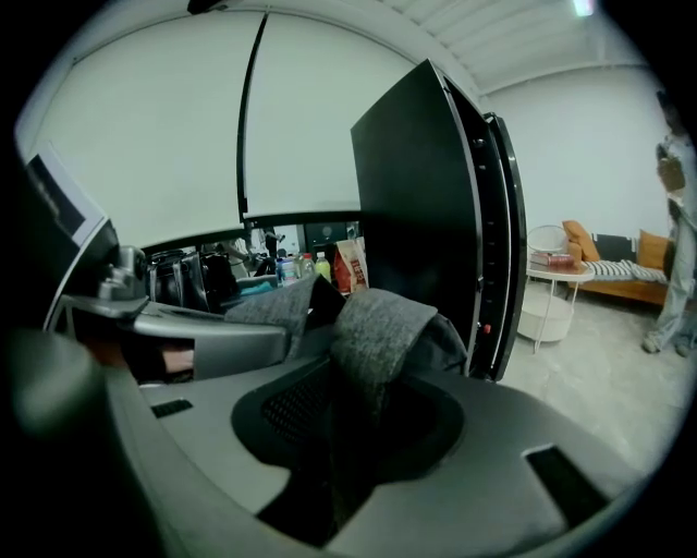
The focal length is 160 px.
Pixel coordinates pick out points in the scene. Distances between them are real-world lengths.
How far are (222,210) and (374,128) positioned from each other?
23.39 inches

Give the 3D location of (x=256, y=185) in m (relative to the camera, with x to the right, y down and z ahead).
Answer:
(-0.367, -0.360, 0.553)

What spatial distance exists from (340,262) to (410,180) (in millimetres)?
485

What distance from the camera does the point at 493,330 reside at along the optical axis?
483mm

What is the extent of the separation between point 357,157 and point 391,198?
21.2 centimetres

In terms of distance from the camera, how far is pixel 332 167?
0.689 metres

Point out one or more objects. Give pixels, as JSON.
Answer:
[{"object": "small white table", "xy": [557, 282]}]

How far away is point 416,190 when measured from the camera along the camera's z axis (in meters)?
0.327

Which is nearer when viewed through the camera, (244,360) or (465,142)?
(244,360)

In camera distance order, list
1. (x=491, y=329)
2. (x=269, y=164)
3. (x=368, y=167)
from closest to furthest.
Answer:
1. (x=368, y=167)
2. (x=491, y=329)
3. (x=269, y=164)

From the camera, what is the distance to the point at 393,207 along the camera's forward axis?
39.7 centimetres

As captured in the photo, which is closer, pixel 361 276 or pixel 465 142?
pixel 465 142

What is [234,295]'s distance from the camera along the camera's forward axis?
0.815 meters

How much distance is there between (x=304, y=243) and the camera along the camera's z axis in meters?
1.280

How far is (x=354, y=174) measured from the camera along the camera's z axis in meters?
0.747

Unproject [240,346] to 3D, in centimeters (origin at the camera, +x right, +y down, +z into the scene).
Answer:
(-6.1, 3.9, 7.8)

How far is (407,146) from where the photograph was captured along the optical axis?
30.8 cm

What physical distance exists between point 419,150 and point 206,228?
723 millimetres
